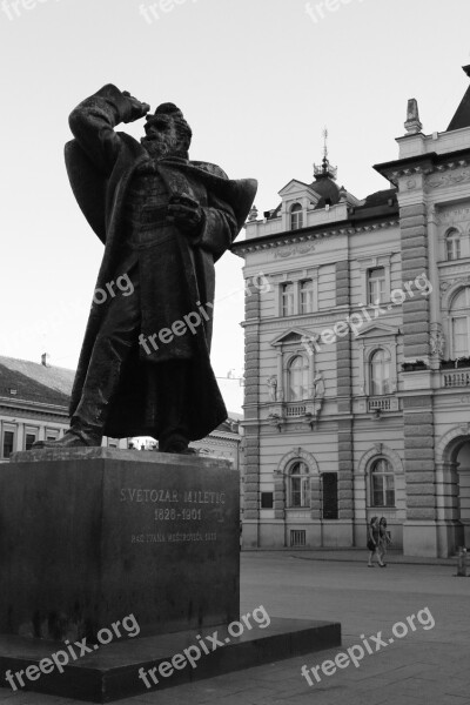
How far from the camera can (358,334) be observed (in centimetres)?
3656

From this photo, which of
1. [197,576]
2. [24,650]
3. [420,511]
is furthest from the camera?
[420,511]

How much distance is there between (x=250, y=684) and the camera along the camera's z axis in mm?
5434

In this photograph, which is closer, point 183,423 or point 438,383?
point 183,423

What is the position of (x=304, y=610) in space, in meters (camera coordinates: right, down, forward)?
(0.91, 3.35, 11.14)

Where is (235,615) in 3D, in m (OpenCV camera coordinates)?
(0.00, 2.05, 6.69)

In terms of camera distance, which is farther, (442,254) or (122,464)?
(442,254)

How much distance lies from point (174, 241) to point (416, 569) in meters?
20.2

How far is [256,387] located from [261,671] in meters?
33.2

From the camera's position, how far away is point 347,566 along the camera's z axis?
84.9 ft

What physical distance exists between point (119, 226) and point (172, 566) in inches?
106

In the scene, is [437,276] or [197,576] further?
[437,276]

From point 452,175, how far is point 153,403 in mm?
26974

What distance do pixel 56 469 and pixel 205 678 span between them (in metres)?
1.70

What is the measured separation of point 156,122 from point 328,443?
3031cm

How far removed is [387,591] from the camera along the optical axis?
15.5m

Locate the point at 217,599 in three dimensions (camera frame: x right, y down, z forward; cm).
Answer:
(-13, 187, 651)

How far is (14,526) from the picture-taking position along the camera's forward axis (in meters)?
6.01

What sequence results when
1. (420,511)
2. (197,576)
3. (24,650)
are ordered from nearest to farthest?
1. (24,650)
2. (197,576)
3. (420,511)

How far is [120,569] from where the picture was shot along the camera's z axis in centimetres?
568

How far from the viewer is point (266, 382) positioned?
38812mm

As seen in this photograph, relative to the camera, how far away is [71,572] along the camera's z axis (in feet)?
18.4

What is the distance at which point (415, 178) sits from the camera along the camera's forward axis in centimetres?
3212
